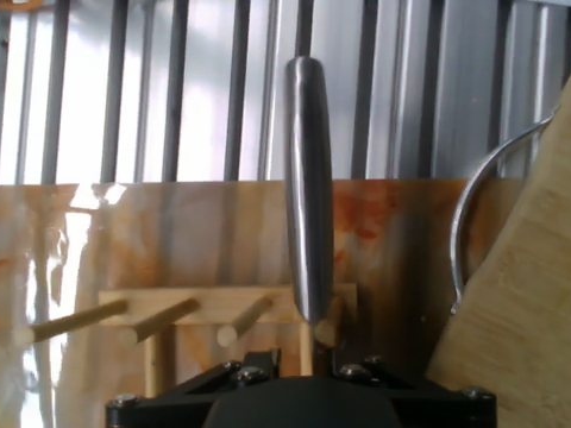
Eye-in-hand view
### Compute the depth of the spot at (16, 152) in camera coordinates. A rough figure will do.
36 cm

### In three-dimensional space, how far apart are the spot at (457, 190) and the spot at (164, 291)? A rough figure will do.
19 cm

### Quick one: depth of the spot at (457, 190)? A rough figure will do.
32 cm

